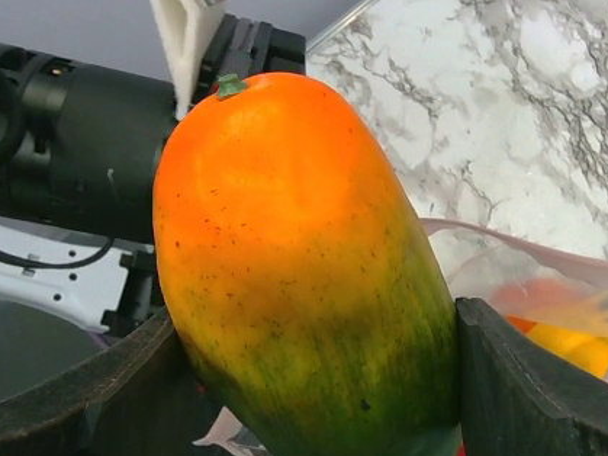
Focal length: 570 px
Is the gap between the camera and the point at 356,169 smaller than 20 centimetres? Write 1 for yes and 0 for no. 1
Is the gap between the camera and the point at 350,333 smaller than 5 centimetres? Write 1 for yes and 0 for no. 0
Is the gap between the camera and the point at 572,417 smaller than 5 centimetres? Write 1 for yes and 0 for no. 0
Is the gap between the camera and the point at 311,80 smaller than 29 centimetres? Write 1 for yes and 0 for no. 1
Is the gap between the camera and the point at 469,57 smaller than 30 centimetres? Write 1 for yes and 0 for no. 0
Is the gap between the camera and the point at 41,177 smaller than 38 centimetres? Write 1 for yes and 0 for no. 1
